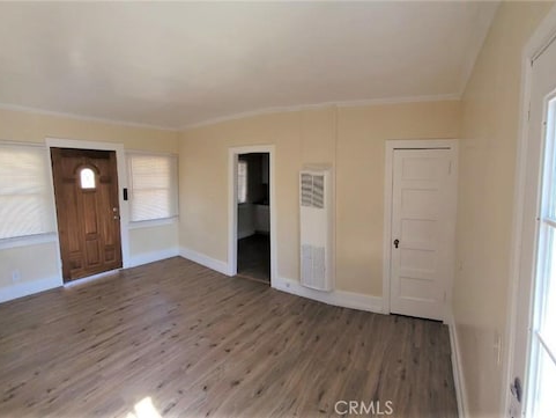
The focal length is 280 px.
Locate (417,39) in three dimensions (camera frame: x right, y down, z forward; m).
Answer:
(0.92, -1.10, 1.80)

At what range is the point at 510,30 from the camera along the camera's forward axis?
3.73 ft

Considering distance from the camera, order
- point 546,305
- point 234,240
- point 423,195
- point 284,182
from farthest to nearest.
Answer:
point 234,240 > point 284,182 > point 423,195 > point 546,305

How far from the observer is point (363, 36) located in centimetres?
177

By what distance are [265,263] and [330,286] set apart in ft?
6.22

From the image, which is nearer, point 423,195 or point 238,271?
point 423,195

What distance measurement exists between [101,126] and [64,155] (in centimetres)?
67

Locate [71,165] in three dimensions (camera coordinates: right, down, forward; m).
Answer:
(-3.01, -0.64, 4.28)

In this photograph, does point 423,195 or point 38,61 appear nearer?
point 38,61

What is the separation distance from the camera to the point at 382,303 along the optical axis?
324 centimetres

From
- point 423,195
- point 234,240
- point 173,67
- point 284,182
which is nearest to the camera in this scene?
point 173,67

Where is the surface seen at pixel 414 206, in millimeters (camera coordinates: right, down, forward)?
(1499, -22, 3017)

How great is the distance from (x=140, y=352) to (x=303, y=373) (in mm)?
1491

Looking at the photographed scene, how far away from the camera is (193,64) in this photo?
90.5 inches

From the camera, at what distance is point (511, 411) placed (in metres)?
0.96

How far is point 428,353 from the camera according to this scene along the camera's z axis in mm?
2491

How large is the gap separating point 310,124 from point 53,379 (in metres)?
3.44

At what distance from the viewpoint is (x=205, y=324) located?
3.08 metres

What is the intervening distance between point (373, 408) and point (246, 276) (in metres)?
2.84

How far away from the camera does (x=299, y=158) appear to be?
3.63 metres

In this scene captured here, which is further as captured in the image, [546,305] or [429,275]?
[429,275]

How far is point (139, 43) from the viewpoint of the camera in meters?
1.97

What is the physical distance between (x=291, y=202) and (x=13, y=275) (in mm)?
3725
